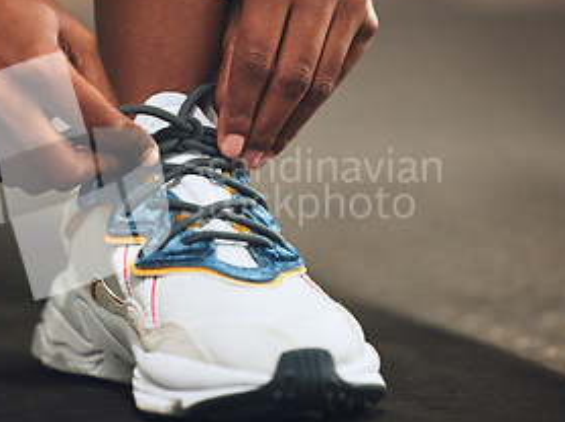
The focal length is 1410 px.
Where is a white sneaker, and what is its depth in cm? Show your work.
Location: (204, 297)
Edges: (114, 207), (322, 410)
Size in the image = sqrt((322 - 114)^2 + (410 - 207)^2) = 291 px
Real size: about 11.9 cm
Distance from the camera = focal length * real size / size in the image = 1410 * 11.9 / 291 = 57.7 cm
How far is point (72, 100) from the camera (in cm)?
55.7
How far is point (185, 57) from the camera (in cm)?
65.6
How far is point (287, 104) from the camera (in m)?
0.62
